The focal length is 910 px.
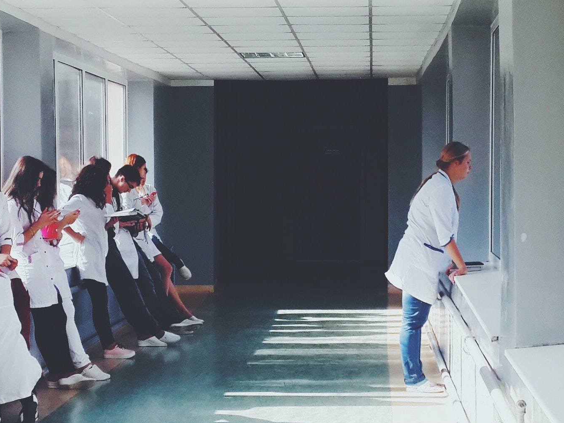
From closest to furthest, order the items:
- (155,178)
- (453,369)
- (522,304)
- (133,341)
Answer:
(522,304) < (453,369) < (133,341) < (155,178)

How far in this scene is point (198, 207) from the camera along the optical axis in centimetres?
1221

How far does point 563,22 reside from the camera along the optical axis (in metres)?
3.52

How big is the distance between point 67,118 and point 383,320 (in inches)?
148

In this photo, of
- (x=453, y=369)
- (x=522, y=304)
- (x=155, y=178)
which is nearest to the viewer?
(x=522, y=304)

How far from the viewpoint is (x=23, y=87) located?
7236mm

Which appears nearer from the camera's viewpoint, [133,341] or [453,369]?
[453,369]

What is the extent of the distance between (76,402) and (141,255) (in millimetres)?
2527

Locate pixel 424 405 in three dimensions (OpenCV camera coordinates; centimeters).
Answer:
(92, 125, 589)

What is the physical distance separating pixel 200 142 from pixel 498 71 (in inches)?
240

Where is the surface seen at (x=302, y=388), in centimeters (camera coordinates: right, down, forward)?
(15, 123, 637)

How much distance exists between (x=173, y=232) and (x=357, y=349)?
4.92 metres

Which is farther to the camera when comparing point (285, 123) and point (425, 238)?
point (285, 123)

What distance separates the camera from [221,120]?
1274cm

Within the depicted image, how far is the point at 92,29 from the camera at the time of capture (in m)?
7.77

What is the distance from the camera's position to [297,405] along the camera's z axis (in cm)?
588

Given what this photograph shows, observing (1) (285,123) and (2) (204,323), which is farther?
(1) (285,123)

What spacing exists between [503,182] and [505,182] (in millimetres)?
103

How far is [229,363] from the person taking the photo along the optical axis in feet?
23.8

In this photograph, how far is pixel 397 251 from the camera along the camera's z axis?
6426 mm

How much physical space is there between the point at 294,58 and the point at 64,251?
342cm

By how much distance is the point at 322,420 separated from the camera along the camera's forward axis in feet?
18.1

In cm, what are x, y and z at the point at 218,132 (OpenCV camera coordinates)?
(-87, -110, 1267)
